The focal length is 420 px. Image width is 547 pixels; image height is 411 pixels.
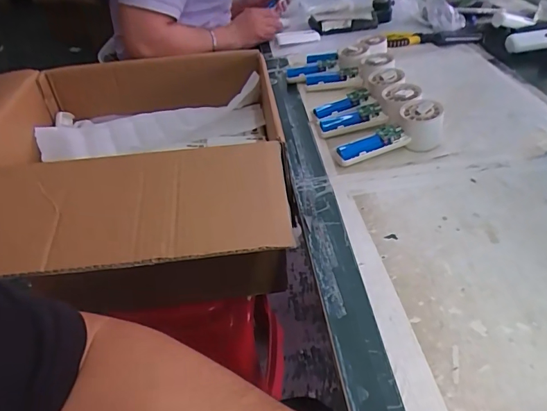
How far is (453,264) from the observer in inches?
16.80

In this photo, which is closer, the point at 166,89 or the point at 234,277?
the point at 234,277

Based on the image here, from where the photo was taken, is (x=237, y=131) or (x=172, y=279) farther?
(x=237, y=131)

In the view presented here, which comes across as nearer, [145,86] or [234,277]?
[234,277]

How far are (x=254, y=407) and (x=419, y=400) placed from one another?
0.137 metres

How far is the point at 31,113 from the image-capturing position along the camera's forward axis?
786mm

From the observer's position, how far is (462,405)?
1.062ft

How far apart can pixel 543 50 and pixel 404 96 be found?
1.269 ft

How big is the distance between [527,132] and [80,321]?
2.005 feet

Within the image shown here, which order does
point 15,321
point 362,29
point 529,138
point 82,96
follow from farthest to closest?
point 362,29 → point 82,96 → point 529,138 → point 15,321

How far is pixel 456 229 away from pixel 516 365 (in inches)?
6.39

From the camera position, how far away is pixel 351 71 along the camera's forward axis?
0.705 meters

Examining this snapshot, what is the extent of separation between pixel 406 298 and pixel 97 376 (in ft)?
0.903

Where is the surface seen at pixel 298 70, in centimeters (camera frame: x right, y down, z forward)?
(4.7, -25.1, 77.8)

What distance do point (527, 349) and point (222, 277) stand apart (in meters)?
0.406

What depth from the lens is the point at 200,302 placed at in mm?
669

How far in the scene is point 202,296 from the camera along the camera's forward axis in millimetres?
661

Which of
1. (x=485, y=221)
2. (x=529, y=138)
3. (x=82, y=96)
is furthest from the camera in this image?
(x=82, y=96)

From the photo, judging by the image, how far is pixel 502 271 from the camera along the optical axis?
416 millimetres

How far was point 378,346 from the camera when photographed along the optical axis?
1.211 feet

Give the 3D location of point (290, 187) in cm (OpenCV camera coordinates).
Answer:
(2.3, -2.3, 54.7)

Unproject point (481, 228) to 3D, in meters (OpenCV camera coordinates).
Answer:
(0.233, 0.025, 0.466)

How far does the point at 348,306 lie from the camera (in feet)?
1.322
